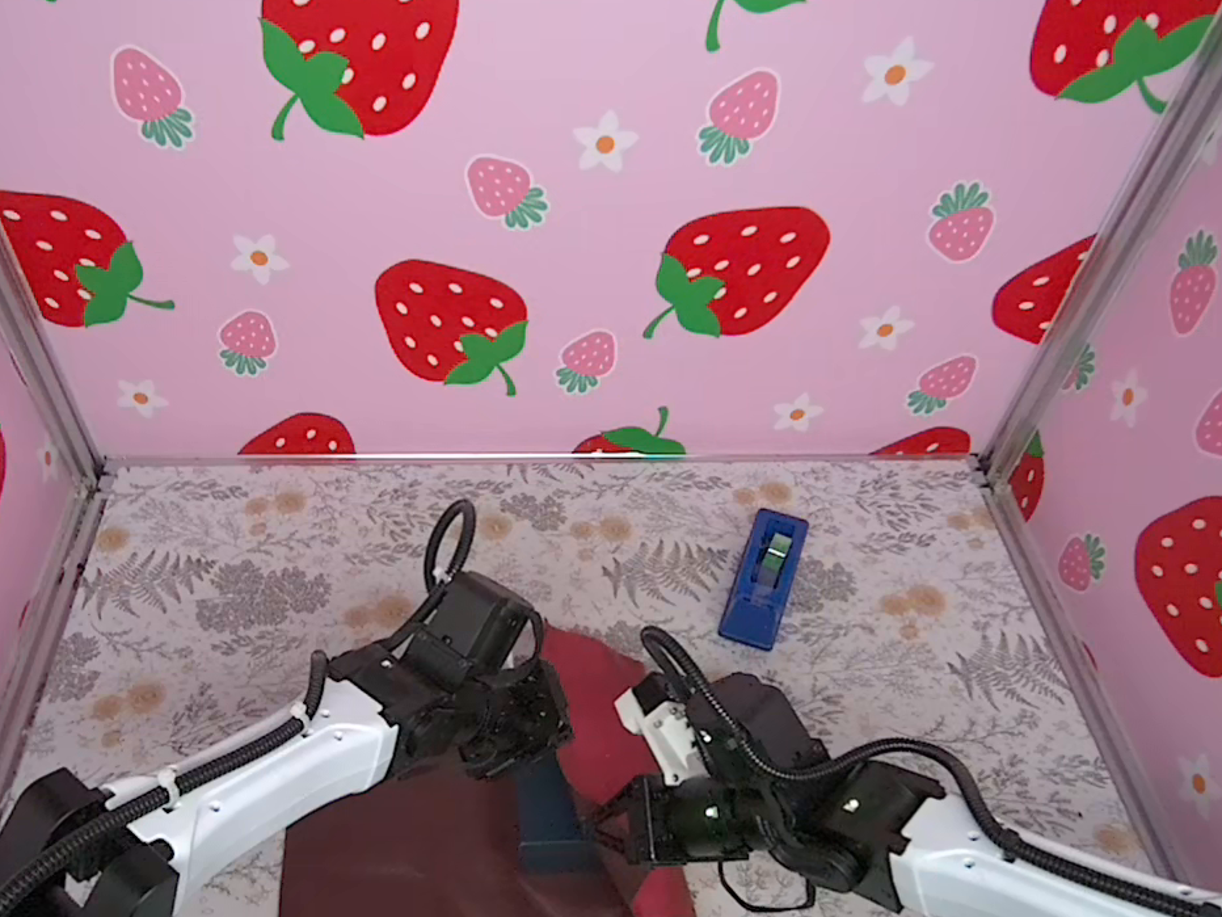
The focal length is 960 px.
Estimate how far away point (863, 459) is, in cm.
125.2
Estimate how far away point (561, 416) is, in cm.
122.2
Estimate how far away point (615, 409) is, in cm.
122.1
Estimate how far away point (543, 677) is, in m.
0.765
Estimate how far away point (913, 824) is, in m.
0.577
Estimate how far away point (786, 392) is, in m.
1.207
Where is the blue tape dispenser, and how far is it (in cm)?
(757, 600), 102.0 cm
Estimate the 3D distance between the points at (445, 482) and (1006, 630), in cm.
68.1
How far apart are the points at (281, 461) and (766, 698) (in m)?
0.808
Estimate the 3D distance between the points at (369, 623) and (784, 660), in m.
0.464
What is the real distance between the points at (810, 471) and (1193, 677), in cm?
47.2
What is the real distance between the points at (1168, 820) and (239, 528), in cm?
106.7
